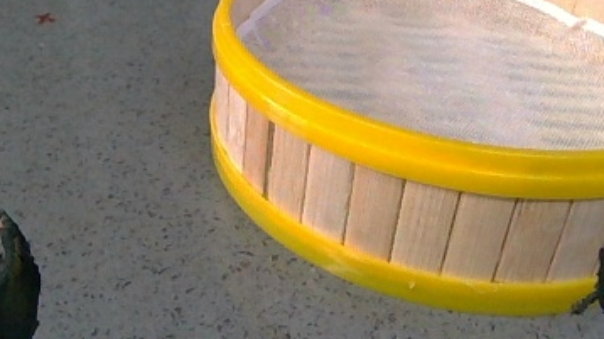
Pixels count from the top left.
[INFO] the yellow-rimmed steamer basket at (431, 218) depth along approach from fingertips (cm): 10
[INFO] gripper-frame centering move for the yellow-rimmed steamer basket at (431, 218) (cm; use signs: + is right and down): (+5, +7)
